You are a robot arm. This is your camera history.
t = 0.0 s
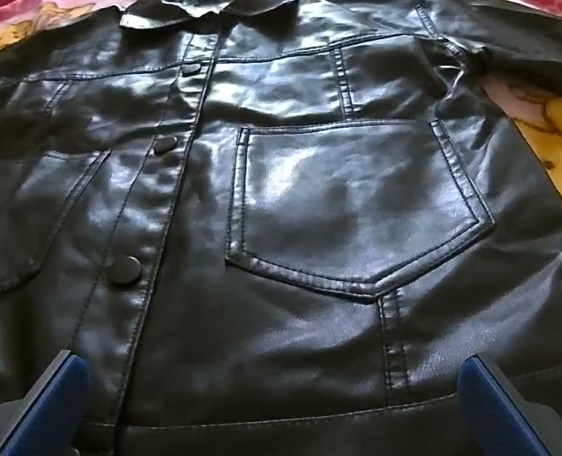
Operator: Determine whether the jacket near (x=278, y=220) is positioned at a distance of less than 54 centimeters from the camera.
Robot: Yes.
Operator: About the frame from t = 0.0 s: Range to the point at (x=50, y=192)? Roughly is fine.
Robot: 26 centimeters.
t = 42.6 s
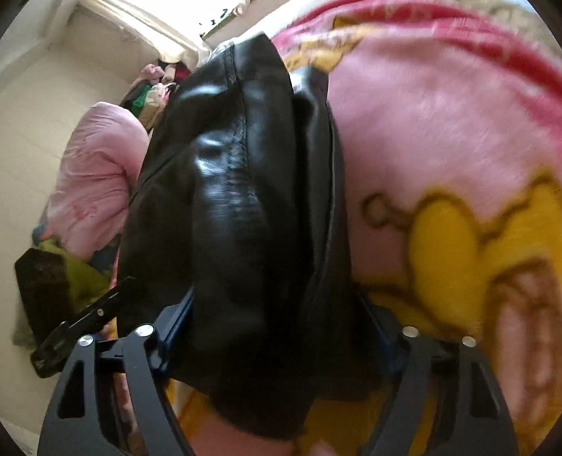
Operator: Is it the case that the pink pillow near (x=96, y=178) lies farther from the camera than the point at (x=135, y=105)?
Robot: No.
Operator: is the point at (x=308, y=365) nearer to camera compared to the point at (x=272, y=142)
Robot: Yes.
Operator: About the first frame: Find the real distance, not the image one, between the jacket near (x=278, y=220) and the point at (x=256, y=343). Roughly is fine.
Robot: 7 centimeters.
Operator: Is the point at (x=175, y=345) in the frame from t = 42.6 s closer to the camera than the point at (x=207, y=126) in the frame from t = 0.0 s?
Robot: Yes.
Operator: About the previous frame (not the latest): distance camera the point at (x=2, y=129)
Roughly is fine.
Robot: 33 centimeters.
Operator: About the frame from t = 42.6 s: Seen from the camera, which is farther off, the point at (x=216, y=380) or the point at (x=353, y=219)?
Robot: The point at (x=353, y=219).
